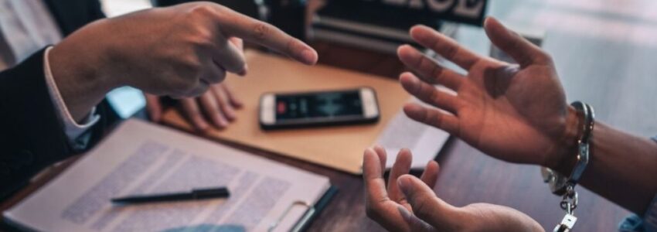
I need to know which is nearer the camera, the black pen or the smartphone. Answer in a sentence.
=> Depth-wise, of the black pen and the smartphone, the nearer is the black pen.
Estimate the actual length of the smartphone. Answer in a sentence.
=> At full length, the smartphone measures close to 13.9 centimeters.
